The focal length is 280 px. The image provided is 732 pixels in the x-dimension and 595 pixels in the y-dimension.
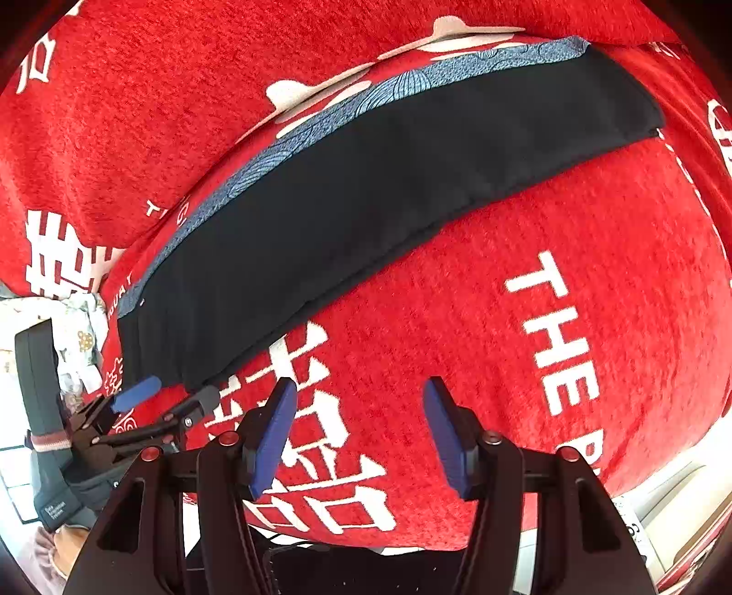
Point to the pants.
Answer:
[366,192]

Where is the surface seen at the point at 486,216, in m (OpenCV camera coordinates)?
(0.099, -0.075, 0.198)

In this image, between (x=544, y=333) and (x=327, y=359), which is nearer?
(x=544, y=333)

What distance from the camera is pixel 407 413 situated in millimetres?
212

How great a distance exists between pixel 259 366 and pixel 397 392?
14.3 centimetres

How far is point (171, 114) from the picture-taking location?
21.7 centimetres

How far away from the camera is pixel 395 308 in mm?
222

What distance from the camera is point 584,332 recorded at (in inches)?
6.36

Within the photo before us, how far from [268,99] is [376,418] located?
0.373 metres

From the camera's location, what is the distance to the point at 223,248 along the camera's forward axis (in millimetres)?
266

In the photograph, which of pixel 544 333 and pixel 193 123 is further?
pixel 193 123

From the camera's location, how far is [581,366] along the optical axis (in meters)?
0.161

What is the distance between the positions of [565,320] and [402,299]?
0.433ft

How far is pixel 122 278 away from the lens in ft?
1.560

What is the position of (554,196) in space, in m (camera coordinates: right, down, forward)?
(0.159, -0.094, 0.175)

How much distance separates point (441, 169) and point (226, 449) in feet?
0.709

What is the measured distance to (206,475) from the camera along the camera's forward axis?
0.057 metres
